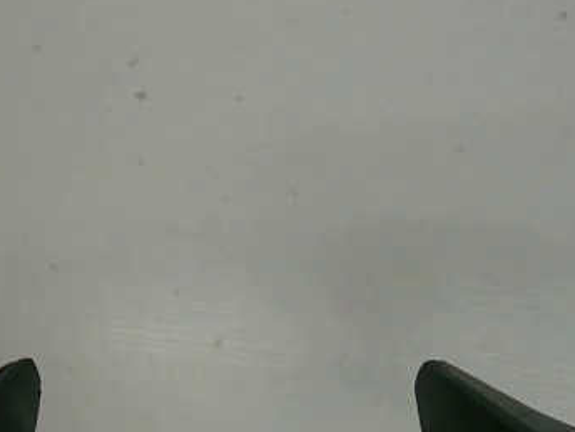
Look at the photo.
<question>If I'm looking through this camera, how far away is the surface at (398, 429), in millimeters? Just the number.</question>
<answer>315</answer>
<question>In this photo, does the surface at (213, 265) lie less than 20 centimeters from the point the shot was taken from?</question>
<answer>No</answer>
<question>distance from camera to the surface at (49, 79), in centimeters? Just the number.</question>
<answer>46.0</answer>
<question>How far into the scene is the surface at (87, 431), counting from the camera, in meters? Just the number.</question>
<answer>0.369</answer>
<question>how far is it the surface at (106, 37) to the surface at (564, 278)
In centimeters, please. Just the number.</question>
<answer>32.4</answer>
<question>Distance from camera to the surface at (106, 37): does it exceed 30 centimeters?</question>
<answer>Yes</answer>
